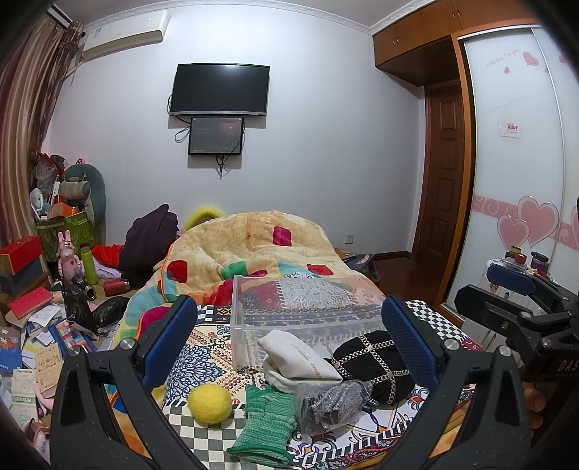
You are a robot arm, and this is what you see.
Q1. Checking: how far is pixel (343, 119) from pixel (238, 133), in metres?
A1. roughly 0.912 metres

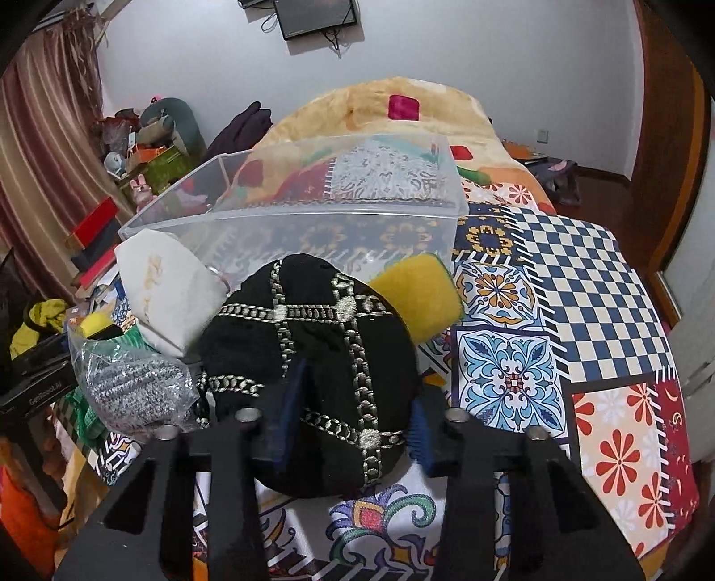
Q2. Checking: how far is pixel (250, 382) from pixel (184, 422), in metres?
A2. roughly 0.042 metres

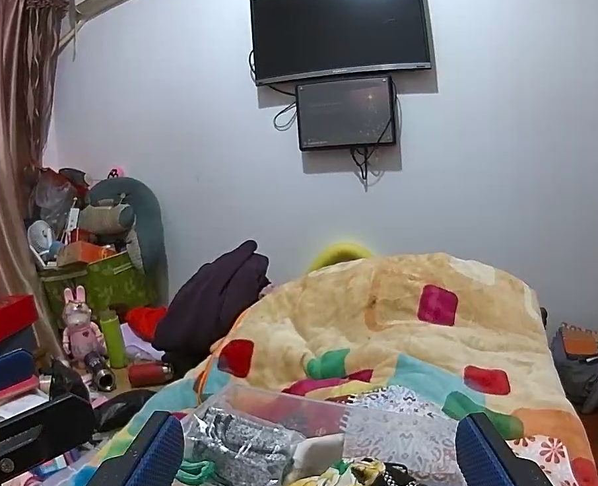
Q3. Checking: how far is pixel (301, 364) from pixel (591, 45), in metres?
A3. roughly 1.720 metres

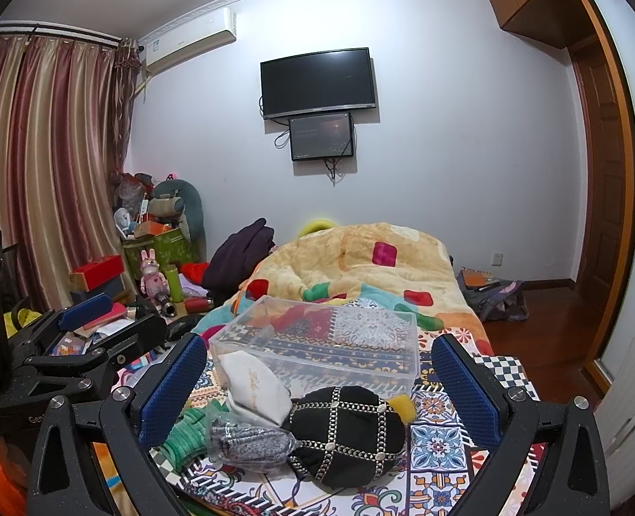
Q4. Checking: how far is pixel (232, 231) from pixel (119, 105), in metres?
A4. roughly 1.540 metres

